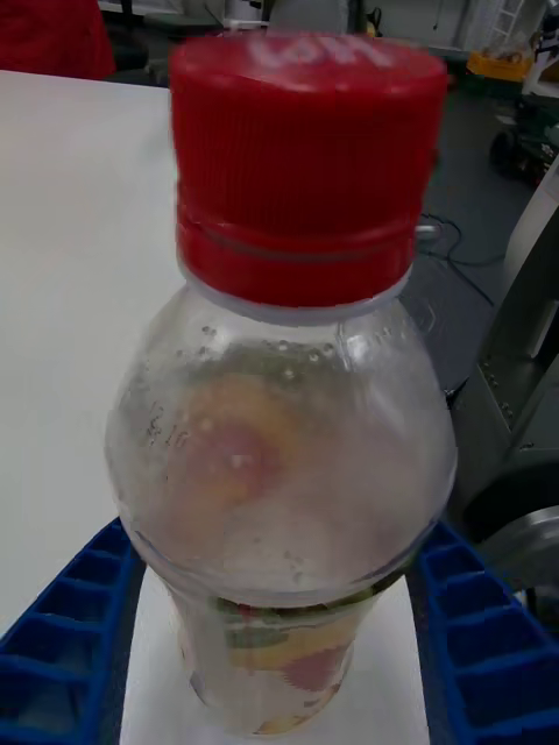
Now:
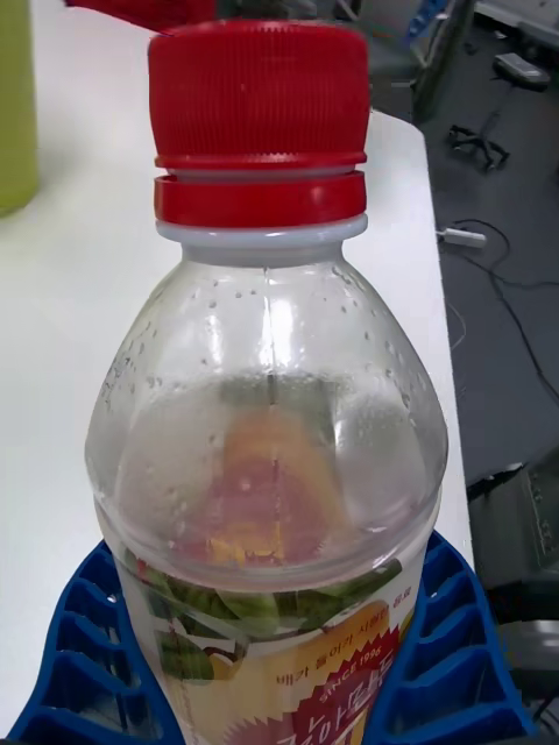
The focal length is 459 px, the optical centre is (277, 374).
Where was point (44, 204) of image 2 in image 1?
out of view
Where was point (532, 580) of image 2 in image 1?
[508, 466]
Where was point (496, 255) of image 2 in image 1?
[450, 243]
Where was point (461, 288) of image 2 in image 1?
[423, 278]
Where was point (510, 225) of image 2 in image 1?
[457, 214]
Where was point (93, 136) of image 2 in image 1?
out of view
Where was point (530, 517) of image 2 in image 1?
[491, 405]
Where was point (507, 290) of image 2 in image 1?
[468, 271]
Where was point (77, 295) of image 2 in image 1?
out of view
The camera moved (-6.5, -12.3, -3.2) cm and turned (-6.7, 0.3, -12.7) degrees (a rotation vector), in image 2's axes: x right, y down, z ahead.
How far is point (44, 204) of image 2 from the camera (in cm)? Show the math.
Same point in image 1: out of view, so can't triangulate
Depth by eye ≈ 41.3 cm
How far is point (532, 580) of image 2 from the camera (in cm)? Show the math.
Same point in image 1: (508, 466)
Lens distortion: small
Corrected for the turn = (508, 466) rotated by (6.7, -0.3, 12.7) degrees = (481, 458)
Disparity in y = 458 - 580 = -122 px
Pixels from centre = 458 - 374 = 84 px
Depth = (focal length * move down - pixels from centre * move ahead) / disparity = (459 * (-12.3) - 84 * (-3.2)) / (-122) = (-5645.7 - (-268.8)) / (-122) = -5376.9 / (-122) = 44.1 cm
